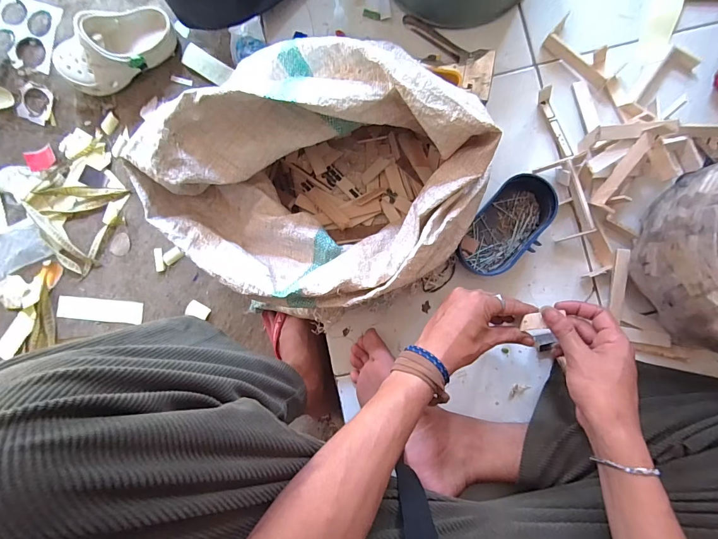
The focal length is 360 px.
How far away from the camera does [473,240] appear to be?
0.537m

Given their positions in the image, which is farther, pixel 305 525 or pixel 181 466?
pixel 305 525

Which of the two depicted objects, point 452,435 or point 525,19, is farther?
point 525,19

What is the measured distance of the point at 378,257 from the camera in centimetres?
46.3

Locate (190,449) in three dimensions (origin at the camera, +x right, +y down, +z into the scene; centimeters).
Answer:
(-11.3, 12.1, 24.4)

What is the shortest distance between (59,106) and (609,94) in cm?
102.3

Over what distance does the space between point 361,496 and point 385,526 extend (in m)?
0.084

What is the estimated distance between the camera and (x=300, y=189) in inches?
21.91

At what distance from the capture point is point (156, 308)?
0.715 m

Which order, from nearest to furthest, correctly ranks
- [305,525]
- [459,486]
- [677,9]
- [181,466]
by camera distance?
[181,466] → [305,525] → [459,486] → [677,9]

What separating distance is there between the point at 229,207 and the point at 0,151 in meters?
0.633

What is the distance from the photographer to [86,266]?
75.4 cm

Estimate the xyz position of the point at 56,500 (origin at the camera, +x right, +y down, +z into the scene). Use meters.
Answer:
(-0.150, 0.115, 0.180)

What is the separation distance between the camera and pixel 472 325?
0.388 meters

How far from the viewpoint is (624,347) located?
37.0cm

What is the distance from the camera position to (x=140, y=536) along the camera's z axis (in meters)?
0.213

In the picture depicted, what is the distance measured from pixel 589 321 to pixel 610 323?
0.070 feet

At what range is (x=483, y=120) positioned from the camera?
382 millimetres

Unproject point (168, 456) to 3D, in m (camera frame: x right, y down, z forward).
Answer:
(-0.121, 0.118, 0.230)

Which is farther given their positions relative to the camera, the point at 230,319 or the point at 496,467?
the point at 230,319

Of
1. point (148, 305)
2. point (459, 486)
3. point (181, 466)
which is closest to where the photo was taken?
point (181, 466)

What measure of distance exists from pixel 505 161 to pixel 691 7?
0.370 metres

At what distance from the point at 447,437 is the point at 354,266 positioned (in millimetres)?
256
